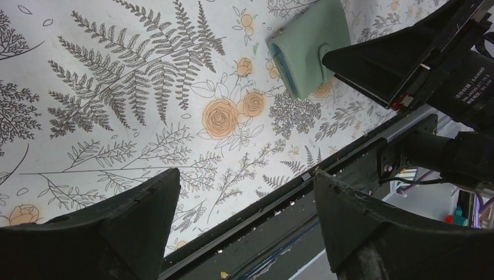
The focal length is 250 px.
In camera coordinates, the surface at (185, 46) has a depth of 9 in.
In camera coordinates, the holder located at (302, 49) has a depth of 11 in.
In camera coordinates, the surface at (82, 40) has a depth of 7 in.
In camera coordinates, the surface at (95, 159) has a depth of 8 in.
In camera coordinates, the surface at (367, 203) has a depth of 4 in.
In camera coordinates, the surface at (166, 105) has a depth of 9 in.
